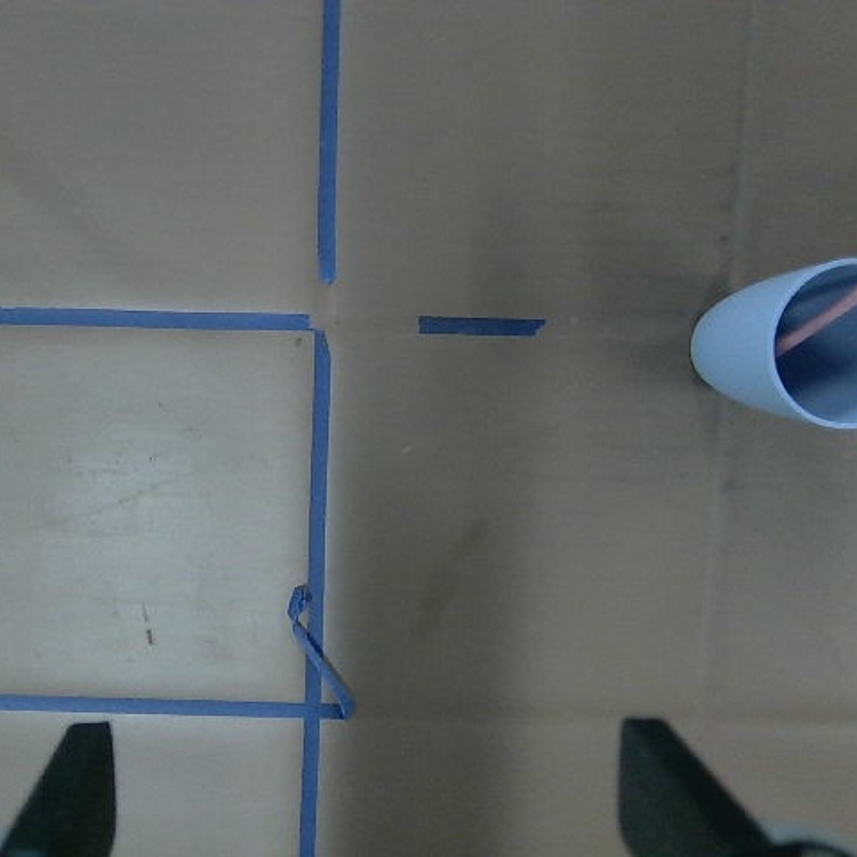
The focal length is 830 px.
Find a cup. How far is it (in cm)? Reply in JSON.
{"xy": [802, 349], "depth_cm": 46.7}
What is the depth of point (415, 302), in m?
0.484
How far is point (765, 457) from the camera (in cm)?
49.0
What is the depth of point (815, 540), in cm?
49.5
